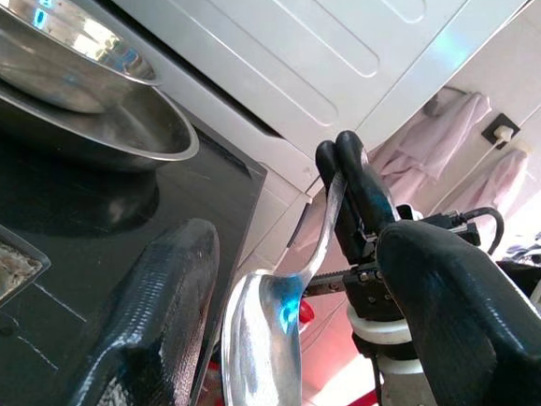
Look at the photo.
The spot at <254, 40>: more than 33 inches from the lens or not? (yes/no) No.
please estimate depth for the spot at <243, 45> Roughly 19.9 inches.
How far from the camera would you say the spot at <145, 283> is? Roughly 2.5 inches.
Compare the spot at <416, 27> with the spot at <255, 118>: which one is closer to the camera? The spot at <416, 27>.
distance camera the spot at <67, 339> Roughly 5.8 inches.
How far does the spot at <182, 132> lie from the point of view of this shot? Roughly 11.8 inches.
